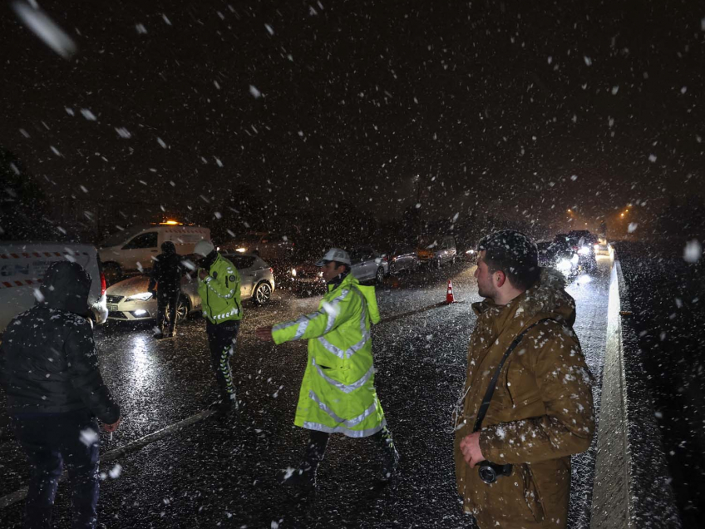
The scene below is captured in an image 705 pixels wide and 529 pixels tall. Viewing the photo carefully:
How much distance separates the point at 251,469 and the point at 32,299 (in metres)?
6.01

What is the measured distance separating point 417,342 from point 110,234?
91.2ft

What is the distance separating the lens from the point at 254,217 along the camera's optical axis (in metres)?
40.1

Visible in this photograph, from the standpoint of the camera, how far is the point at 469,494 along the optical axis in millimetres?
1911

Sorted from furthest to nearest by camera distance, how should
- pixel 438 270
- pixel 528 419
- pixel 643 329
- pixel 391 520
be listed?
pixel 438 270 > pixel 643 329 > pixel 391 520 > pixel 528 419

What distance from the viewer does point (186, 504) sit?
338 centimetres

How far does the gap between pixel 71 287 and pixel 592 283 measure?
19.2 metres

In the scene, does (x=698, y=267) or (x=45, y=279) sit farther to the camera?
(x=698, y=267)

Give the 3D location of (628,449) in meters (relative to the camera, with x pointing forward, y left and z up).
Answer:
(3.22, -1.84, -1.24)

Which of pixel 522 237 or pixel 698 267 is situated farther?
pixel 698 267

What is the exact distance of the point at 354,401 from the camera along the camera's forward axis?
11.4 ft

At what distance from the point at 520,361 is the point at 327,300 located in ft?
5.88

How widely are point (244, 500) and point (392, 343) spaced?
17.5 ft

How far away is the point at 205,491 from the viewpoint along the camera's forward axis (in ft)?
11.6

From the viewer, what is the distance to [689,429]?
15.9 feet

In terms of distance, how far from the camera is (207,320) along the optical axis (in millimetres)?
5281

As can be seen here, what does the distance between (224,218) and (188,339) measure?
3259cm

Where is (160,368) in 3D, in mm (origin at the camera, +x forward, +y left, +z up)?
(6937, 2850, -1538)

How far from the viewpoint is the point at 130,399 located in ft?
18.3

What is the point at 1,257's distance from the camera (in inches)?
295

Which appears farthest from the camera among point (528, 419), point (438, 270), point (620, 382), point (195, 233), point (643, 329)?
point (438, 270)

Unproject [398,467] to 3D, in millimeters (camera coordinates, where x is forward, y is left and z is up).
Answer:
(3970, -383, -1696)

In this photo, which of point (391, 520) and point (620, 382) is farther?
point (620, 382)
